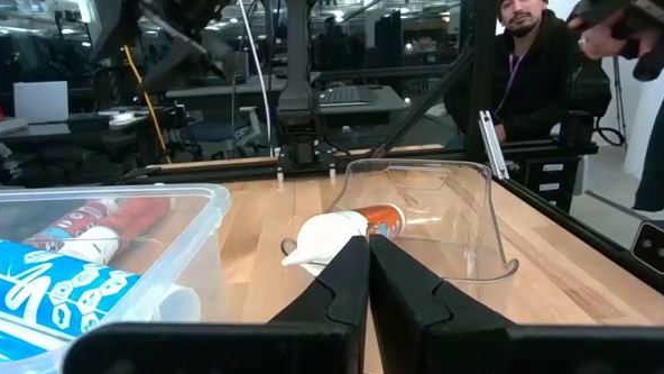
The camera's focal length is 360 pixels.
Question: For this image, determine the depth of the spot at (121, 203). (Unit: centimetres) Digits only.
Answer: 28.9

Question: For this image, determine the depth of the spot at (53, 42). (Unit: centimetres) Digits only.
Answer: 288.6

Question: For this image, determine the depth of the spot at (429, 12). (Unit: centimetres) Digits only.
Answer: 296.2

Question: For this image, determine the depth of the spot at (371, 155). (Unit: centimetres) Digits only.
Answer: 79.6

Question: For this image, determine the depth of the spot at (366, 6). (Unit: centimetres) Digits only.
Answer: 290.7

